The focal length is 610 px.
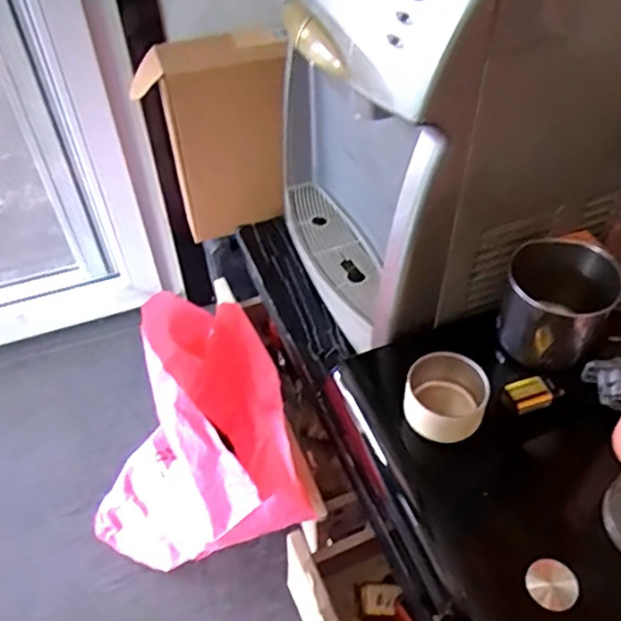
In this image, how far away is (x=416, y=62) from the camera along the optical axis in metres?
0.414

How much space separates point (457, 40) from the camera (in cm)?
39.1

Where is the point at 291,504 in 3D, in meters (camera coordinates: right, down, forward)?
(-0.018, 0.183, 0.582)

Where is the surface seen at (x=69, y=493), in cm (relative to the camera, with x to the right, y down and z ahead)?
(-36.8, 27.9, 93.9)

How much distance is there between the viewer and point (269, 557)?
876 mm

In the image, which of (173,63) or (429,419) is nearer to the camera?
(429,419)

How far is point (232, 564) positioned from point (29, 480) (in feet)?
1.218

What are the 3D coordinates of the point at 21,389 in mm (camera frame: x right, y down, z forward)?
(-536, 147, 1138)

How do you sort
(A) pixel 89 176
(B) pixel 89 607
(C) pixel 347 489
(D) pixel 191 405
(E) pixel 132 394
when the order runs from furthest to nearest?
(E) pixel 132 394 → (A) pixel 89 176 → (B) pixel 89 607 → (C) pixel 347 489 → (D) pixel 191 405

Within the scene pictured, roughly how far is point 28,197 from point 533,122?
53.91 inches

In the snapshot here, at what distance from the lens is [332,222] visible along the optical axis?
0.738m

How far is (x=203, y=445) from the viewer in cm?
61.0

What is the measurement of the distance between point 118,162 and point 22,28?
0.874ft

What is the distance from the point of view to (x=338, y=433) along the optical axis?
635mm

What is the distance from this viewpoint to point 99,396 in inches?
43.49

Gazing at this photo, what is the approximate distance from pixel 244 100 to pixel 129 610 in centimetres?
71.7

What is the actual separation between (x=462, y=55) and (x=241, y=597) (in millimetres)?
725

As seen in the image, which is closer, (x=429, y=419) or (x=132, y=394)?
(x=429, y=419)

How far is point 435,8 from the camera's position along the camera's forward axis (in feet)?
1.302

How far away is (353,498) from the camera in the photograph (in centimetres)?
71.0

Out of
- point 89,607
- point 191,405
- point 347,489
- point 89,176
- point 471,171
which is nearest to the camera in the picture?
point 471,171

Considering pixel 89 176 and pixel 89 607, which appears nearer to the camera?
pixel 89 607

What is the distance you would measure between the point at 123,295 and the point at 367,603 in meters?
0.731
